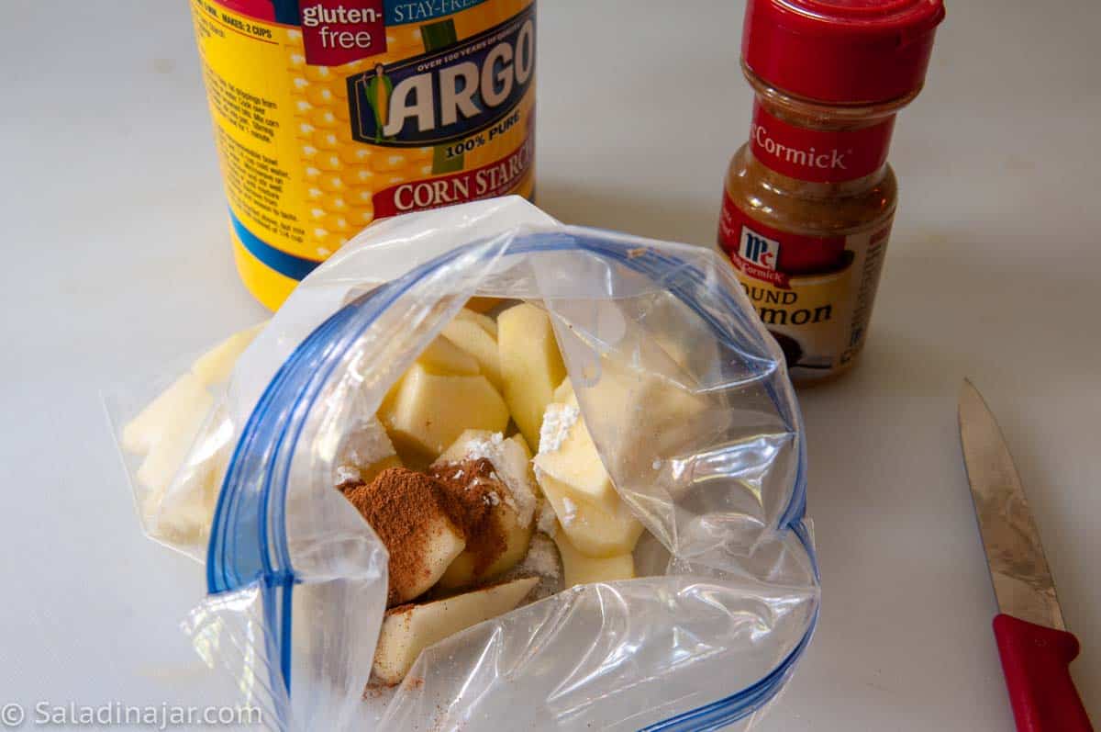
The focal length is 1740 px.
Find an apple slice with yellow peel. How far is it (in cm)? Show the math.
Pixel: (439, 625)
Edge pixels: (374, 656), (533, 577)
Apparent size = √((533 − 374)² + (656 − 577)²) = 178 px
Real size ≈ 4.5 cm
Distance from the camera = focal length × real size / apparent size = 1740 × 4.5 / 178 = 44.0 cm
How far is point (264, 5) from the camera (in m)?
0.47
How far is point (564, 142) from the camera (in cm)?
64.8
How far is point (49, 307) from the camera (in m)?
0.57
